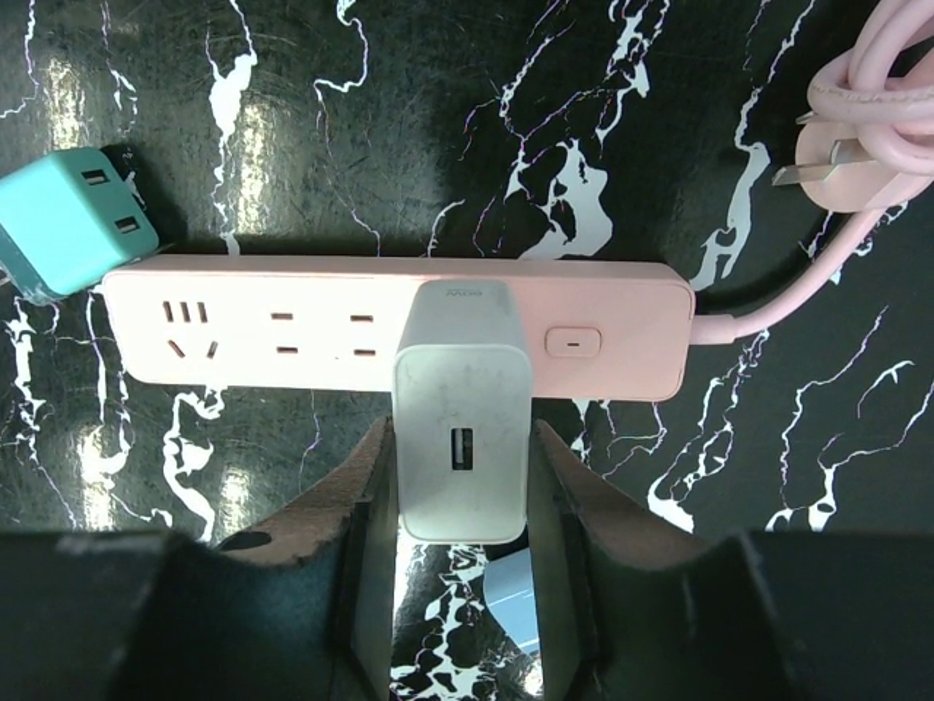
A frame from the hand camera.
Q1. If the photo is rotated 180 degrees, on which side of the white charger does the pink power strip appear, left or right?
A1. right

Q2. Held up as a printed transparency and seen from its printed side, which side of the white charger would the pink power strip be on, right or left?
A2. left

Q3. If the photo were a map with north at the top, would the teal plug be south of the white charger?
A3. no

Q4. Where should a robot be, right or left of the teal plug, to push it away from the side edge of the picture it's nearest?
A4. left

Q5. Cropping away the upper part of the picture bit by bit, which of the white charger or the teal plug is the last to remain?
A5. the white charger

